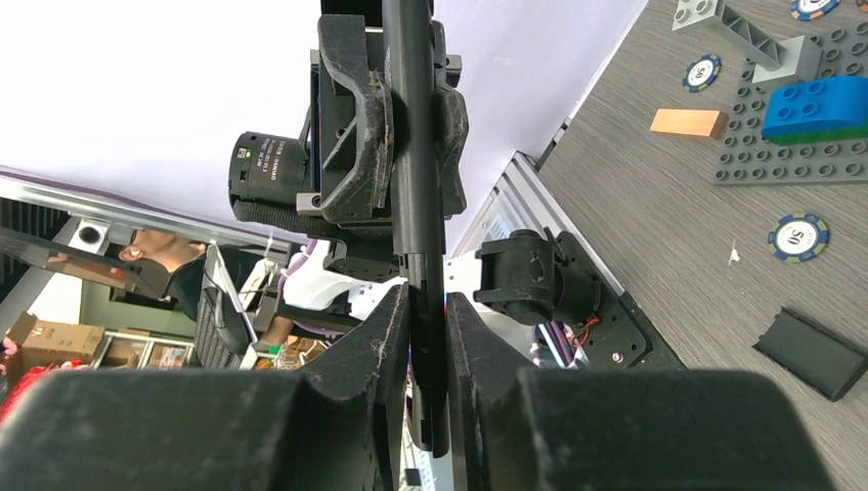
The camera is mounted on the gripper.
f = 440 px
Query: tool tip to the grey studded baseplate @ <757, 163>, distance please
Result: 14.6 inches
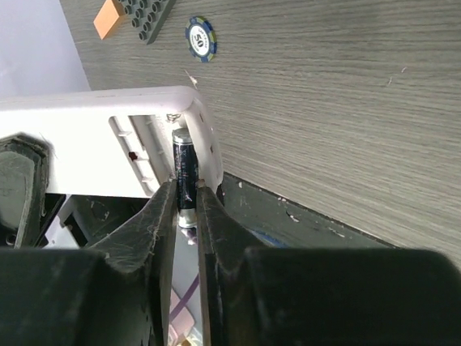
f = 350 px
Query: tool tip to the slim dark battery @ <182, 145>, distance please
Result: 1.1 inches
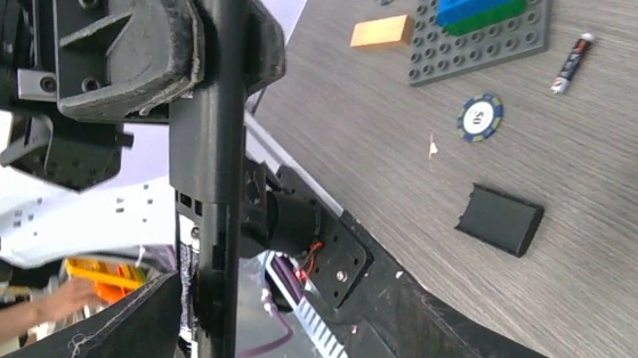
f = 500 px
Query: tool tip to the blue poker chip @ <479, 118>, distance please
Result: 12.3 inches
